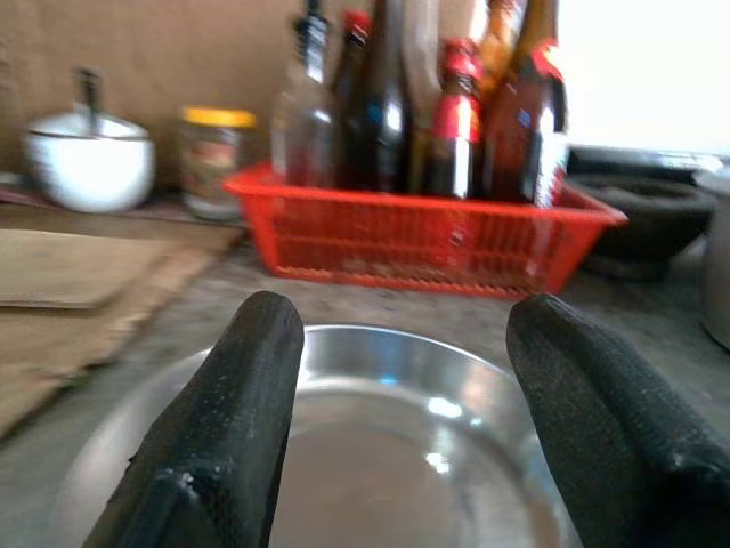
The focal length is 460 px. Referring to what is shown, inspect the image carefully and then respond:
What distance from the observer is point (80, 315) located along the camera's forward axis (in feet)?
0.98

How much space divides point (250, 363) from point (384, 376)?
189 mm

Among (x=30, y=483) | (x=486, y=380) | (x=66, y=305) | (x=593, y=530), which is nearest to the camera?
(x=593, y=530)

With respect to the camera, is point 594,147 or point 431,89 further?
point 594,147

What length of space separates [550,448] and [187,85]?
604 millimetres

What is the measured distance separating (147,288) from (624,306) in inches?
15.69

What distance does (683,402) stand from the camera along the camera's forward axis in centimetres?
6.2

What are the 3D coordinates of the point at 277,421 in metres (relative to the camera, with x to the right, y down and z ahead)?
(-0.014, 0.024, 0.073)

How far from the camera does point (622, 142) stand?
576mm

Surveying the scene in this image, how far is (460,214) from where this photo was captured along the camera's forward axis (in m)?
0.36

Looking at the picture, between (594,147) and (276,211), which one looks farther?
(594,147)

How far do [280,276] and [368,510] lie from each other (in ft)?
0.83

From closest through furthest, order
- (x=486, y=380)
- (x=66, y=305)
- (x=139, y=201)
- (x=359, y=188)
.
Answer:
1. (x=486, y=380)
2. (x=66, y=305)
3. (x=359, y=188)
4. (x=139, y=201)

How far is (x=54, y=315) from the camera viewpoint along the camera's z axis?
299mm

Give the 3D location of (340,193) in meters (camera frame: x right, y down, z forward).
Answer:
(-0.019, -0.060, 0.356)

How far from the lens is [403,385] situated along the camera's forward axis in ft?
0.82

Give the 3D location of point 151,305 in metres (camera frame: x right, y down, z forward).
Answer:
(-0.148, 0.023, 0.319)

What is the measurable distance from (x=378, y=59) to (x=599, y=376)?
37.4cm

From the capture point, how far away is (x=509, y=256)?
1.251ft

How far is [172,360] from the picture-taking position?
0.910 feet

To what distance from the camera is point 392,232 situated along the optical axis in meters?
0.38

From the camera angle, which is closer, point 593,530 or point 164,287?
point 593,530

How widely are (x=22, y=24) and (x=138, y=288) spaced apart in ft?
1.49
